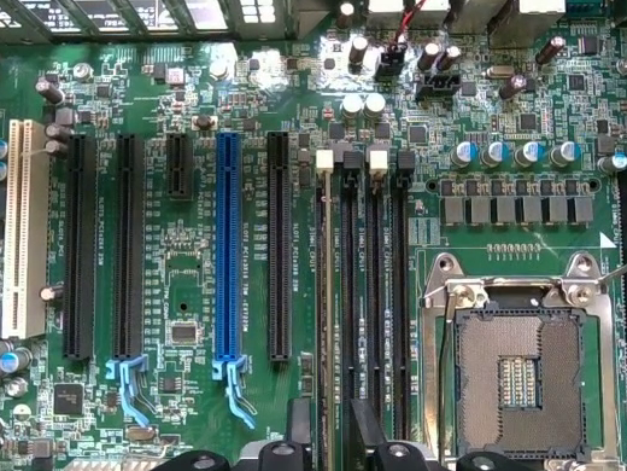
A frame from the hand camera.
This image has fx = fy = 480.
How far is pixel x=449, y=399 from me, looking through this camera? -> approx. 19.2 centimetres
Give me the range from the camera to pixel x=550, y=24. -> approx. 18.3 centimetres
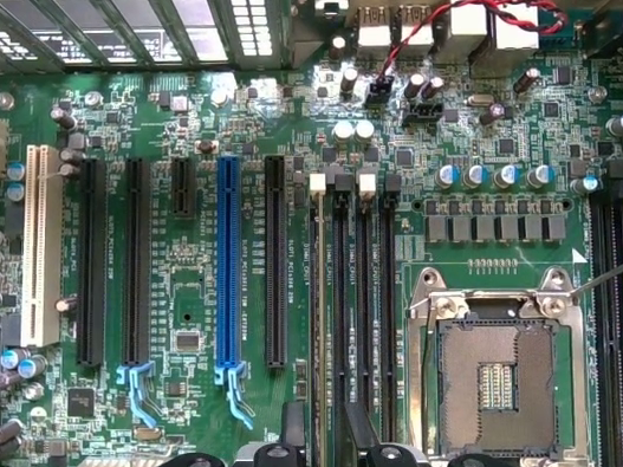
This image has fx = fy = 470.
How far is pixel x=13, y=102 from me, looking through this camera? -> approx. 21.0 centimetres
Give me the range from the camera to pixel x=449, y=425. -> approx. 20.2 centimetres
